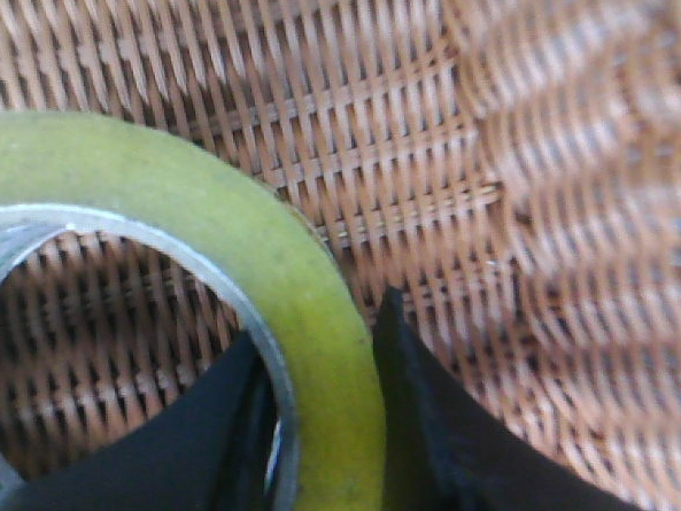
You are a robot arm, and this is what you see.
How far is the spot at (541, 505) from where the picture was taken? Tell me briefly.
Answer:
Looks like 2.5 inches.
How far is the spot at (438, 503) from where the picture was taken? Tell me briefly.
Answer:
Looks like 2.7 inches.
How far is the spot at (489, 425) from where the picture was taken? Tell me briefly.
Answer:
Looks like 3.3 inches.
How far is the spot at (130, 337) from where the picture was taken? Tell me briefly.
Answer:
Looks like 6.1 inches.
